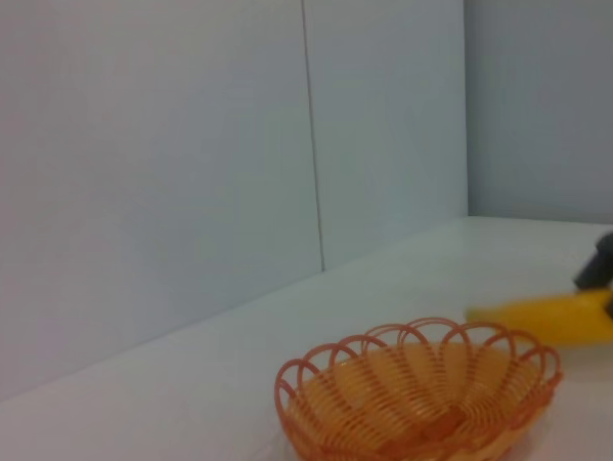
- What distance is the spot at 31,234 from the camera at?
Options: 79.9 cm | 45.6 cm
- 45.6 cm
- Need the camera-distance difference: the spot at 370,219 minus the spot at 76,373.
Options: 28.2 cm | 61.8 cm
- 28.2 cm
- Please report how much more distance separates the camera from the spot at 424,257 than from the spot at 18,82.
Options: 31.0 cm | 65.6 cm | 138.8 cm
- 31.0 cm
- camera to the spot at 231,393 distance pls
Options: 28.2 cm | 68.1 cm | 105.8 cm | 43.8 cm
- 43.8 cm
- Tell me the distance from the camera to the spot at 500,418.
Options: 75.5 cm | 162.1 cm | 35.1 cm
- 35.1 cm
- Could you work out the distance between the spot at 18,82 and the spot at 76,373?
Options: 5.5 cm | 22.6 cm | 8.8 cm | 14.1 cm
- 22.6 cm
